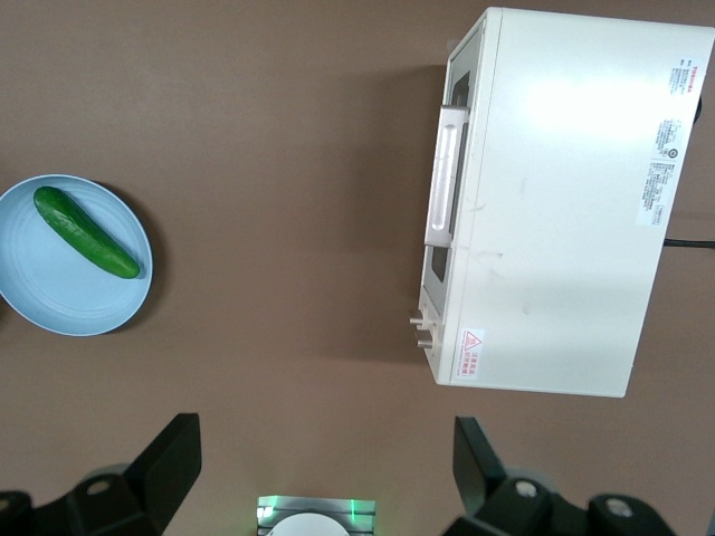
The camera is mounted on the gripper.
> How much should the hand move up or down, in its own frame, to line up with the silver bar handle located at (447,178) (mm)? Reply in plain English.
The silver bar handle located at (447,178) is 106 mm up.
> Forward distance along the gripper's pointing direction, fingertips to the silver bar handle located at (447,178) (mm)? Reply in plain English.
Roughly 272 mm.
> The red triangular warning sticker located at (472,341): still ahead of the fingertips after they advance 180 mm in the direction they face? True or false?
True
